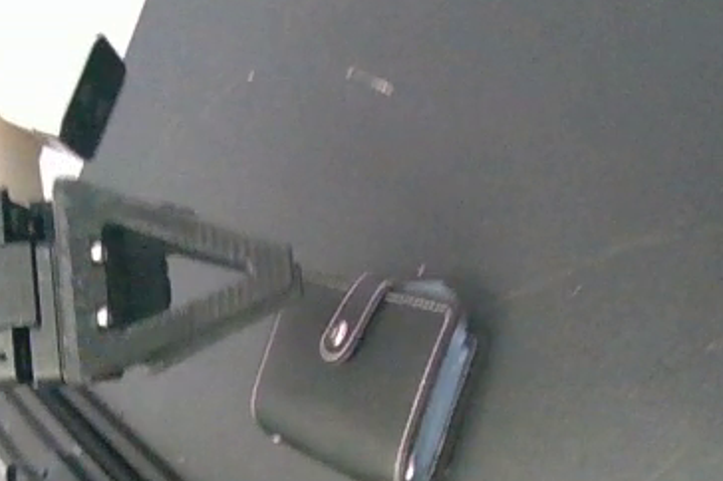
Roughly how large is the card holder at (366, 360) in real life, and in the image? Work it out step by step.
Real size ≈ 7.7 cm
Opposite edges: (336, 467), (394, 284)
Size in pixels = √((394 − 336)² + (467 − 284)²) = 192 px
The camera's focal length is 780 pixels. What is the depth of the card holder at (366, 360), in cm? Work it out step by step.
Depth = focal length × real size ÷ size in pixels = 780 × 7.7 ÷ 192 = 31.3 cm
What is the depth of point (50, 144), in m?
0.281
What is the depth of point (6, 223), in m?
0.250
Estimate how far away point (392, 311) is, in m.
0.305
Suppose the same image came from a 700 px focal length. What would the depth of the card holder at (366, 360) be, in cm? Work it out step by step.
Depth = focal length × real size ÷ size in pixels = 700 × 7.7 ÷ 192 = 28.1 cm
